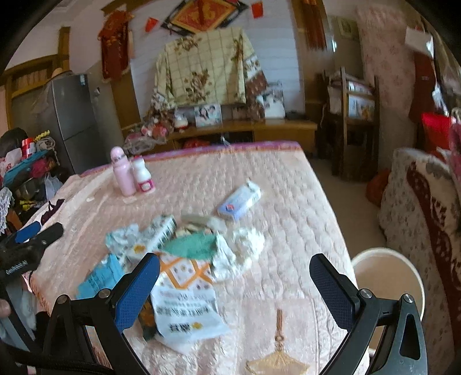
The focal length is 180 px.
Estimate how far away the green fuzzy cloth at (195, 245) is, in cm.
28.8
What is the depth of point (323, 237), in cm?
29.7
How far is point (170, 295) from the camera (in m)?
0.18
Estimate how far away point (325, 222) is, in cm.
32.5
